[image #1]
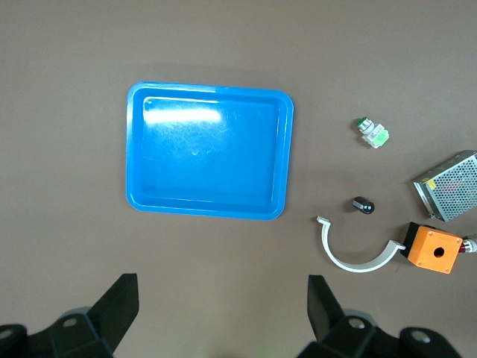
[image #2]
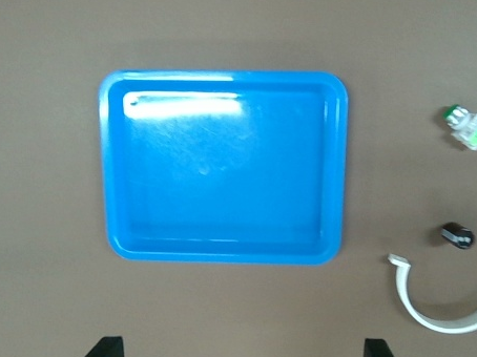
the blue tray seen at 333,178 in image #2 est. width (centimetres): 33.8
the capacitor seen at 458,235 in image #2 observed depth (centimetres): 55.3
